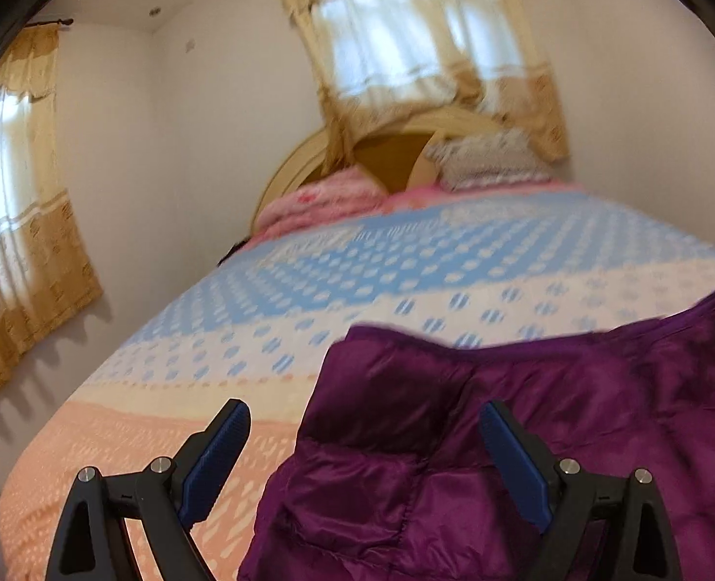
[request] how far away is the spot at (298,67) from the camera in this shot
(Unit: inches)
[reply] About 55.2 inches.
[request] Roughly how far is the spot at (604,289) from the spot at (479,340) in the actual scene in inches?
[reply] Close to 8.6 inches.
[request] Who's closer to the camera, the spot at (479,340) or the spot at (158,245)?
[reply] It looks like the spot at (479,340) is nearer.
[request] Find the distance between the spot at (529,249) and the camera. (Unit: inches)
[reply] 19.3 inches from the camera.
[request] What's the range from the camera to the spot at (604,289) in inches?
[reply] Roughly 12.3 inches.
